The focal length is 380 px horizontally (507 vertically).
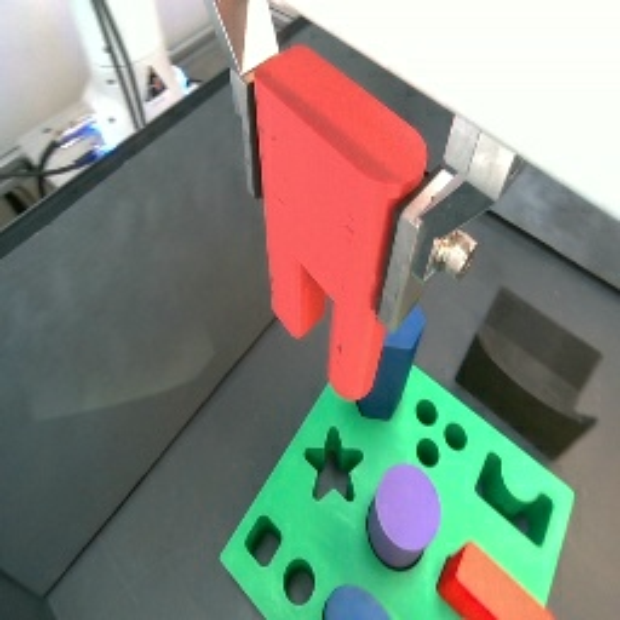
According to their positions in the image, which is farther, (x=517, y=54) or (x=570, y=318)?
(x=570, y=318)

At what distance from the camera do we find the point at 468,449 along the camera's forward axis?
36.2 centimetres

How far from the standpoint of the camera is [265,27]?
134 millimetres

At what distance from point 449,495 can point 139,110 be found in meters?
0.524

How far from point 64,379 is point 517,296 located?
1.652 ft

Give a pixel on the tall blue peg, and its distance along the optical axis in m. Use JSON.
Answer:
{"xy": [403, 340], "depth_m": 0.301}

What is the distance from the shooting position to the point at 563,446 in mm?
386

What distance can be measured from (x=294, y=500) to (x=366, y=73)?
47.2 centimetres

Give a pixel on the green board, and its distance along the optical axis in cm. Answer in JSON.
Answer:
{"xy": [274, 504], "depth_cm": 34.5}

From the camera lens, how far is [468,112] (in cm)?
7.3

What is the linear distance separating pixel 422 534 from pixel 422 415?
0.134m

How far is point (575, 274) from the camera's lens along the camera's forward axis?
51.9cm

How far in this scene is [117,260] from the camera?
0.388m

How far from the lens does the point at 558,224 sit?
523mm

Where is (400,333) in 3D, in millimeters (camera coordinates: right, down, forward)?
(79, 12, 304)

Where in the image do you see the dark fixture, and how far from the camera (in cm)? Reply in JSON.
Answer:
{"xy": [534, 364], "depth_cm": 44.7}

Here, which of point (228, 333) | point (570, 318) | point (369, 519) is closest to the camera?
point (369, 519)

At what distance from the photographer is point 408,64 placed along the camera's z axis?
78 millimetres

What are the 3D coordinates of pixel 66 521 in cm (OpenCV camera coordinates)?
(-22.9, 15.2, 36.4)
